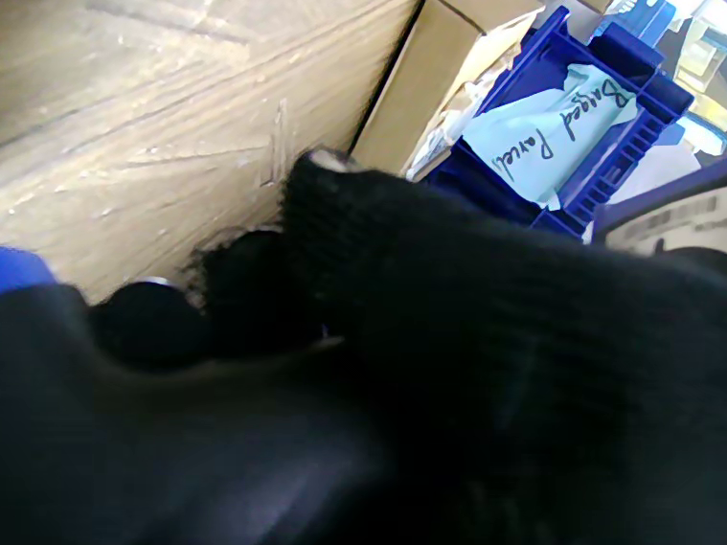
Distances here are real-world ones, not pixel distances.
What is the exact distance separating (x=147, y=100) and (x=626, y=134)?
39.4 centimetres

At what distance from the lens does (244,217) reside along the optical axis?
0.755ft

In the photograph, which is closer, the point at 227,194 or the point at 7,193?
the point at 7,193

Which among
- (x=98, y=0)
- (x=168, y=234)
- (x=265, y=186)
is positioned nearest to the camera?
(x=98, y=0)

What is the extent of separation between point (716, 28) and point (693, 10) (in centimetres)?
5.7

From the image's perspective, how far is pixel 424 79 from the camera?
24.1cm

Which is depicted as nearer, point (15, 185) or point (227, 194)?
point (15, 185)

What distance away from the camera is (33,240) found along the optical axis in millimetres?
129

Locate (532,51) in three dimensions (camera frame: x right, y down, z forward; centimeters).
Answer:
(13.5, -17.8, 42.0)

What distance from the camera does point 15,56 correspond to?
3.64 inches

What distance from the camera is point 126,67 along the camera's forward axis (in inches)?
4.59

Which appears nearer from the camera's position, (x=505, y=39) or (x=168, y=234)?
(x=168, y=234)

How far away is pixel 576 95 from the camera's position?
430mm

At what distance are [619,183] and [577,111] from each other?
0.069 metres

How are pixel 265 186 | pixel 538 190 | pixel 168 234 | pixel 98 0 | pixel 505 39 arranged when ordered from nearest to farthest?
pixel 98 0
pixel 168 234
pixel 265 186
pixel 505 39
pixel 538 190

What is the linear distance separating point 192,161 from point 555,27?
375 millimetres

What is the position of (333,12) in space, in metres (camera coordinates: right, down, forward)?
(-0.010, -0.088, 0.175)

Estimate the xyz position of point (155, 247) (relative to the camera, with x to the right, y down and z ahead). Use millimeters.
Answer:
(-74, -9, 182)

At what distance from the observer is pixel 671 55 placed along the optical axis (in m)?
0.985

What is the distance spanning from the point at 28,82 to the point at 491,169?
35.3 centimetres

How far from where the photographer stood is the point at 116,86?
0.385 feet

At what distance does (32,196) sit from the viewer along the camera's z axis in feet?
0.390

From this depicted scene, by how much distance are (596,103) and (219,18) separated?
379 millimetres
